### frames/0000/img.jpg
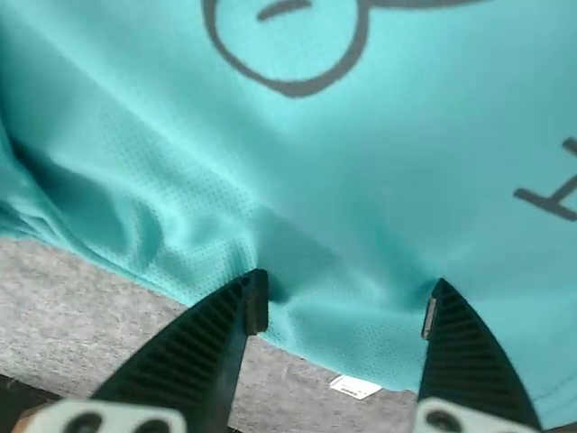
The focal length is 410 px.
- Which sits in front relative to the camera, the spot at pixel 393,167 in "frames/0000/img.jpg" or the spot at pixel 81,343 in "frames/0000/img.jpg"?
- The spot at pixel 393,167 in "frames/0000/img.jpg" is nearer.
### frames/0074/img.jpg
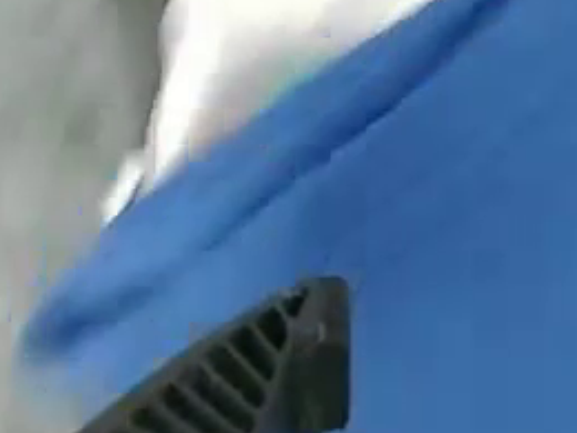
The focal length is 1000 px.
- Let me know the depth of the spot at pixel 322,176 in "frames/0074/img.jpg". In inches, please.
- 7.6 inches.
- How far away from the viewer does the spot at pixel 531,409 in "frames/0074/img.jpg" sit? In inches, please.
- It's roughly 7.6 inches from the lens.
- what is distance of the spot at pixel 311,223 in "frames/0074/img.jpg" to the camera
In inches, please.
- About 7.6 inches.
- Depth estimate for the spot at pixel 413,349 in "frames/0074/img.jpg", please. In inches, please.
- It's about 7.6 inches away.
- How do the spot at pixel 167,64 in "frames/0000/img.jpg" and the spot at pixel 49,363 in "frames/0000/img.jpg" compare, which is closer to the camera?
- It's the spot at pixel 167,64 in "frames/0000/img.jpg".
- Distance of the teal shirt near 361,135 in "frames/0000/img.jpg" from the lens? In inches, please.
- The camera is 3.5 inches from the teal shirt near 361,135 in "frames/0000/img.jpg".
